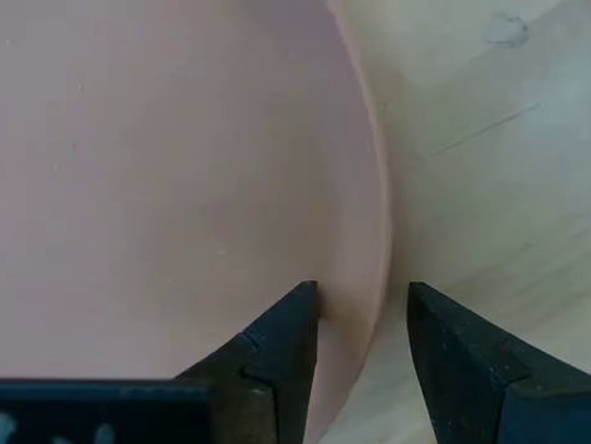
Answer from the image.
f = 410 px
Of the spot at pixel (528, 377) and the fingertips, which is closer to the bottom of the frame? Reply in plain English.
The spot at pixel (528, 377) is closer to the bottom edge than the fingertips.

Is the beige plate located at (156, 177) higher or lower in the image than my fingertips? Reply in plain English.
The beige plate located at (156, 177) is higher in the image.

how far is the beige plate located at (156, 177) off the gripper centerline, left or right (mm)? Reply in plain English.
I need to move sideways to line up with the beige plate located at (156, 177), and the move is 57 millimeters to the left.

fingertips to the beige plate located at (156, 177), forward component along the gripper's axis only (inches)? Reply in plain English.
Counting only the direction the gripper points, the beige plate located at (156, 177) is ahead of the jaw tips by 0.4 inches.

